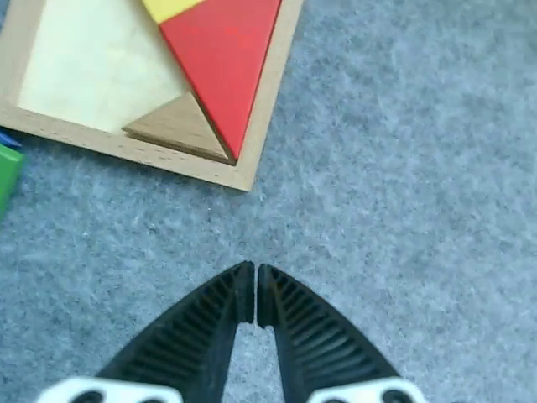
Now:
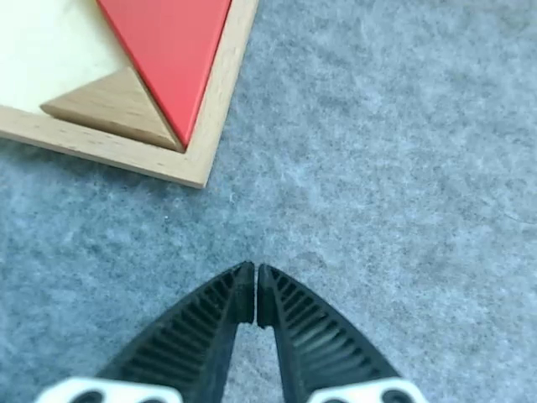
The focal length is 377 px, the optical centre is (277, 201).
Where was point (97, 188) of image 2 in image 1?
[157, 183]
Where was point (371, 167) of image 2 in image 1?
[380, 179]
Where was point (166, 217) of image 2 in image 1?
[209, 209]
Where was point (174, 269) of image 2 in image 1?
[213, 250]
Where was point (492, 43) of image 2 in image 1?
[513, 68]
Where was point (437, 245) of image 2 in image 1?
[425, 248]
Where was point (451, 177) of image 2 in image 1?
[448, 193]
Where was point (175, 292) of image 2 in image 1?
[213, 267]
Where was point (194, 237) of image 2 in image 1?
[229, 227]
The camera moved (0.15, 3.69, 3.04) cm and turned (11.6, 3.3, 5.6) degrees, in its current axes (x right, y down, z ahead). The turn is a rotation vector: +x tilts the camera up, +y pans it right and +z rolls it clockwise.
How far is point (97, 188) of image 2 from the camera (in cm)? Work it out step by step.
Same point in image 1: (157, 183)
Lens distortion: small
With the camera's turn undone = (157, 183) rotated by (-11.6, -3.3, -5.6) degrees = (133, 274)
Shift in y = 274 - 188 = 86 px
Pixels from centre = 274 - 201 = 73 px
Depth = (focal length · move down - pixels from centre · move ahead) / shift = (377 · 3.69 - 73 · 3.04) / 86 = (1391.13 - 221.92) / 86 = 1169.21 / 86 = 13.6 cm
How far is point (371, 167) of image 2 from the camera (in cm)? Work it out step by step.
Same point in image 1: (380, 179)
Lens distortion: small
With the camera's turn undone = (380, 179) rotated by (-11.6, -3.3, -5.6) degrees = (359, 247)
Shift in y = 247 - 167 = 80 px
Pixels from centre = 247 - 201 = 46 px
Depth = (focal length · move down - pixels from centre · move ahead) / shift = (377 · 3.69 - 46 · 3.04) / 80 = (1391.13 - 139.84) / 80 = 1251.29 / 80 = 15.6 cm
